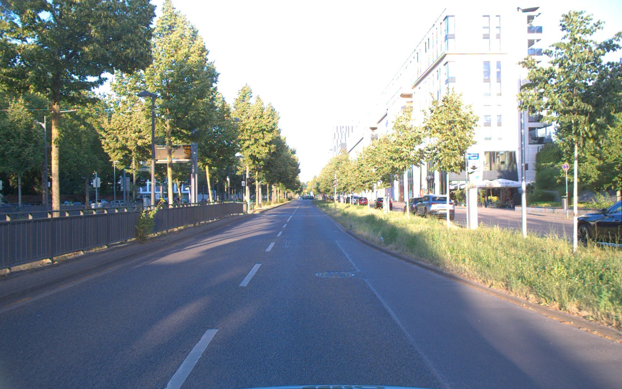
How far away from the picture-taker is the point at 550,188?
148ft

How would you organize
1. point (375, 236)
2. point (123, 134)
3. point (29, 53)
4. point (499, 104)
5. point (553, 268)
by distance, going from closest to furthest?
point (553, 268)
point (29, 53)
point (375, 236)
point (123, 134)
point (499, 104)

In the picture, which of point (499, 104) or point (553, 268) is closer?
point (553, 268)

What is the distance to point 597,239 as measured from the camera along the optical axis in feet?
42.1

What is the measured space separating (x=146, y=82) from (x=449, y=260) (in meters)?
15.3

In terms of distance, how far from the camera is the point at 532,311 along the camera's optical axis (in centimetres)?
708

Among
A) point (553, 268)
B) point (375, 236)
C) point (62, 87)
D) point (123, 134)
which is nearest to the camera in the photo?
point (553, 268)

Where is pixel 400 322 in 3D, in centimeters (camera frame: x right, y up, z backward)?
(102, -152, -636)

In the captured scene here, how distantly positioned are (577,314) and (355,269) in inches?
203

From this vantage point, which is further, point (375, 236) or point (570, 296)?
point (375, 236)

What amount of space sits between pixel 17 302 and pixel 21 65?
4.51 metres

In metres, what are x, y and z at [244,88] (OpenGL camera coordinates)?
(-6.95, 9.54, -50.81)

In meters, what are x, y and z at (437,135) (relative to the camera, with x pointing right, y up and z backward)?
(5.34, 2.32, -22.97)

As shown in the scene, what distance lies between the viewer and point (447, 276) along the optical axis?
1018 cm

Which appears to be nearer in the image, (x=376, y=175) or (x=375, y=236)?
(x=375, y=236)

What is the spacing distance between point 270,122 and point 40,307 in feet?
138

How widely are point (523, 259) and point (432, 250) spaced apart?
2606mm

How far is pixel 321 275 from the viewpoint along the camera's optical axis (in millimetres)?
10333

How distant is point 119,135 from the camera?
48.7m

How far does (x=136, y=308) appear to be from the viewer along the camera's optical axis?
7103mm

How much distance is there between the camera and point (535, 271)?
27.8ft

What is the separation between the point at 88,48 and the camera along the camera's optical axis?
11.4m

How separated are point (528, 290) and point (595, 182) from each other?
3125 centimetres
